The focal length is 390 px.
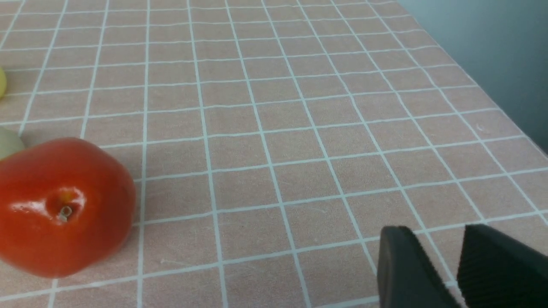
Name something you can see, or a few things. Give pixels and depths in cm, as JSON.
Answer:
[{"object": "red fruit", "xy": [64, 205], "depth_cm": 18.2}]

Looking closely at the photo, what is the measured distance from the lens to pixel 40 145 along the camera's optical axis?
204 mm

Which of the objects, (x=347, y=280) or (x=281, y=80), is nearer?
(x=347, y=280)

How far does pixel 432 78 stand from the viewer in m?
0.39

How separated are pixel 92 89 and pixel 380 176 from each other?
10.19 inches

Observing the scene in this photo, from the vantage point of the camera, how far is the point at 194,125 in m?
0.32

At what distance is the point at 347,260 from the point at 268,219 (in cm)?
5.7

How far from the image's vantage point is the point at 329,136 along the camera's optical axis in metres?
0.32

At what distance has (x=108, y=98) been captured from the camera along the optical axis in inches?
13.25

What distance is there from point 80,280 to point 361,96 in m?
0.27

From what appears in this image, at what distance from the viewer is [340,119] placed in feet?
1.10

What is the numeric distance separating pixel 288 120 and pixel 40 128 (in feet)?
0.65

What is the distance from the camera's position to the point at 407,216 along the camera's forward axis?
0.27 meters

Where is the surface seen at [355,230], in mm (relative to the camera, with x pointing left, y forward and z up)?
(-48, 256, -46)

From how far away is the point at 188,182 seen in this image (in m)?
0.28

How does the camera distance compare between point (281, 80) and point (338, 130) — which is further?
point (281, 80)

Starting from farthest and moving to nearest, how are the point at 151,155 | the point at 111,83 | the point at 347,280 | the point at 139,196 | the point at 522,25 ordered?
the point at 522,25 → the point at 111,83 → the point at 151,155 → the point at 139,196 → the point at 347,280

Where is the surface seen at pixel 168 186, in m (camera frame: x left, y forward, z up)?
(0.080, 0.273, -0.018)
